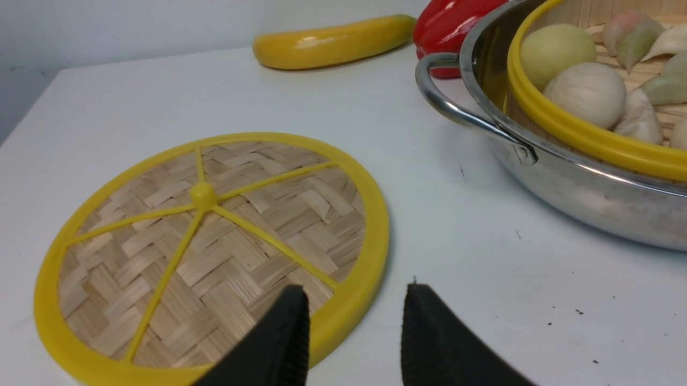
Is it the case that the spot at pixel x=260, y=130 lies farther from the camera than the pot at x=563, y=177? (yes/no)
yes

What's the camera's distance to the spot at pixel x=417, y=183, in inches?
13.6 inches or so.

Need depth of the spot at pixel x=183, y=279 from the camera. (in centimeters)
It's about 26.3 centimeters away.

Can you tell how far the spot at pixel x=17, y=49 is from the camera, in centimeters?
About 51.6 centimeters.

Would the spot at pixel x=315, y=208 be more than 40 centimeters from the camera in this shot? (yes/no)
no

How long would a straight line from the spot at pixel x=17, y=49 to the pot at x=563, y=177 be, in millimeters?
Around 552 millimeters, point to point.

